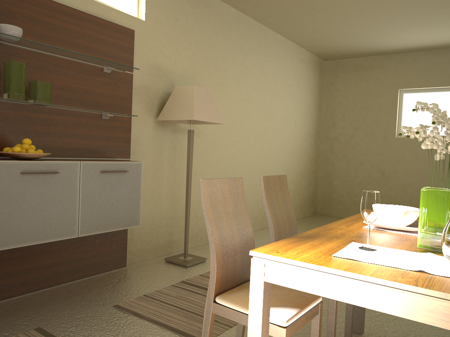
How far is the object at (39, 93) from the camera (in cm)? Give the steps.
Edge pixels: (39, 81), (39, 102)
Real size ≈ 15.8 cm
Size in the image = 102 - 81 = 21 px
Focal length ≈ 390 px
Depth = focal length · real size / size in the image = 390 · 15.8 / 21 = 293.4 cm
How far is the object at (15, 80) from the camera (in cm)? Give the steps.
Edge pixels: (14, 60), (13, 99)
Real size ≈ 26.1 cm
Size in the image = √((14 - 13)² + (99 - 60)²) = 39 px
Depth = focal length · real size / size in the image = 390 · 26.1 / 39 = 261.0 cm
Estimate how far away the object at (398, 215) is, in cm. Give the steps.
Edge pixels: (374, 205), (419, 208)
Real size ≈ 23.4 cm
Size in the image = √((419 - 374)² + (208 - 205)²) = 45 px
Depth = focal length · real size / size in the image = 390 · 23.4 / 45 = 202.8 cm
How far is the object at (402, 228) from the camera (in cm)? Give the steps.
Edge pixels: (364, 226), (418, 226)
Real size ≈ 28.2 cm
Size in the image = 418 - 364 = 54 px
Depth = focal length · real size / size in the image = 390 · 28.2 / 54 = 203.7 cm
